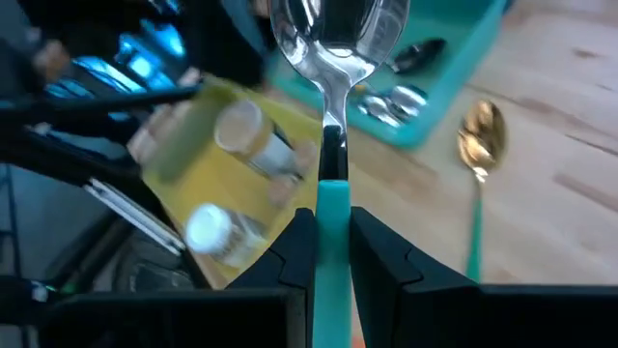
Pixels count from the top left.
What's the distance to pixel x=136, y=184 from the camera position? 46.4 cm
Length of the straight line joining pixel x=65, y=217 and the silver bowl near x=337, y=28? 277.8 cm
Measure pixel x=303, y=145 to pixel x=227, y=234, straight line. 12.2 cm
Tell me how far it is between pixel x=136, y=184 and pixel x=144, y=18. 37.3 cm
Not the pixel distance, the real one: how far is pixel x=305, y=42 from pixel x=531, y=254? 27.1 cm
